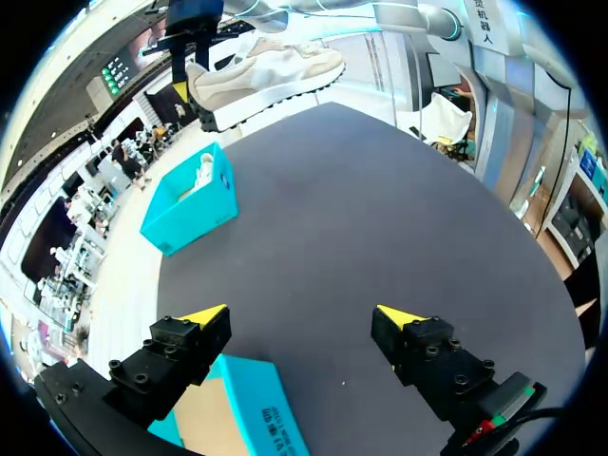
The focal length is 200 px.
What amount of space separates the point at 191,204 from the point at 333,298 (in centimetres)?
42.6

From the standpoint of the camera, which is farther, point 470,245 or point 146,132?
point 146,132

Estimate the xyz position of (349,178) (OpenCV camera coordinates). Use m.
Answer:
(0.127, -0.148, 0.522)

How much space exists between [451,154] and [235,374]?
1.799 metres

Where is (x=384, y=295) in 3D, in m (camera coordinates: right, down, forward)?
(0.141, 0.109, 0.314)

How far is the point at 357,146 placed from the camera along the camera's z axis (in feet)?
1.993

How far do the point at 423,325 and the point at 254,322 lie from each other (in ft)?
1.142

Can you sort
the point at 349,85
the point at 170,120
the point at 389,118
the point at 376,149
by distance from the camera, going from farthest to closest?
the point at 170,120, the point at 349,85, the point at 389,118, the point at 376,149

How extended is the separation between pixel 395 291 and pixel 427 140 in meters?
1.471

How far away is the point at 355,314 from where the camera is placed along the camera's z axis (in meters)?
0.311

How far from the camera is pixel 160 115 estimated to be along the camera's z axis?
207.25 inches

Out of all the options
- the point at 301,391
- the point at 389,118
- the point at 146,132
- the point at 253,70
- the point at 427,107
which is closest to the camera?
the point at 253,70

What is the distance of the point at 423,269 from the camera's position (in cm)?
31.7

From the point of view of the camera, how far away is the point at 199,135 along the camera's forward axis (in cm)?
489.6

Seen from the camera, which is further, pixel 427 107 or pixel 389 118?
pixel 389 118

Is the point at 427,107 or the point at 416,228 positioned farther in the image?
the point at 427,107

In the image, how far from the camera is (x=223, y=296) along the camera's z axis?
40.9 centimetres

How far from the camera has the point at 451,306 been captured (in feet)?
0.842

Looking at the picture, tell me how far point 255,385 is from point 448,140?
1752 mm

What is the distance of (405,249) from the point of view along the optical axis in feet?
1.157

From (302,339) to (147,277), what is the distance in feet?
7.730

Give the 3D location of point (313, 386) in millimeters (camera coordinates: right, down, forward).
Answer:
(18, 246, 253)

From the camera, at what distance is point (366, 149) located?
585 millimetres
